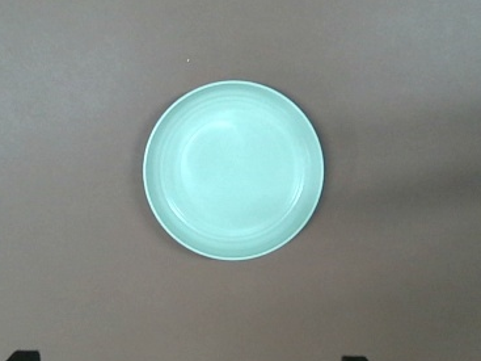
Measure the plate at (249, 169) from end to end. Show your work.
True size ≈ 18.6 cm
Edges: (143, 169), (323, 169)
Apparent size = 323 - 143 = 180 px
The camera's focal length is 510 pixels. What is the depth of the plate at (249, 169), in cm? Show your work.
Distance = focal length * true size / apparent size = 510 * 18.6 / 180 = 52.7 cm
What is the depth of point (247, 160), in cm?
54.0
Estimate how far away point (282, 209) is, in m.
0.542
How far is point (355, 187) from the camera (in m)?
0.543
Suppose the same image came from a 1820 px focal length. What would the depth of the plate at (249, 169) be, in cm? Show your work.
Distance = focal length * true size / apparent size = 1820 * 18.6 / 180 = 188.1 cm
